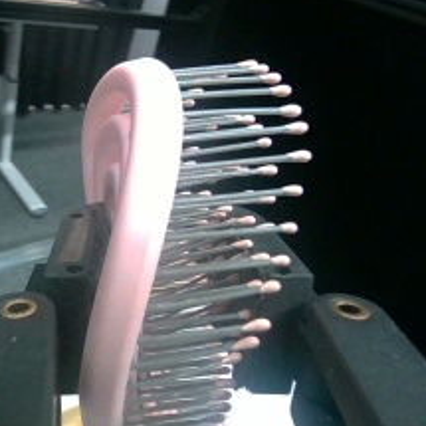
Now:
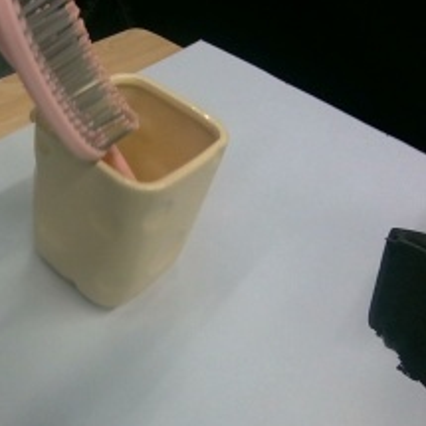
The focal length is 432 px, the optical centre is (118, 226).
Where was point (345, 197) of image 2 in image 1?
out of view
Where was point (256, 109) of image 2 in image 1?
hidden
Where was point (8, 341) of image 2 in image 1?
out of view
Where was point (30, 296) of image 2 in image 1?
out of view
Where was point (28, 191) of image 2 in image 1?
out of view
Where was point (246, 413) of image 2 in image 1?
out of view
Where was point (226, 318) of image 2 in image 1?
out of view
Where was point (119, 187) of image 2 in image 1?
out of view
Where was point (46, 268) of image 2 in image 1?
out of view
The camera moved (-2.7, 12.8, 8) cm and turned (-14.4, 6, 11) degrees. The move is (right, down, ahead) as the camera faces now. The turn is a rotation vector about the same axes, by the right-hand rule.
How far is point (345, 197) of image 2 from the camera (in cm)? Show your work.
Match in image 1: out of view, so can't triangulate
Depth by eye ~ 39.0 cm
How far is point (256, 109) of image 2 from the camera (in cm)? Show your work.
Match in image 1: hidden, so can't triangulate
Depth by eye ~ 46.4 cm
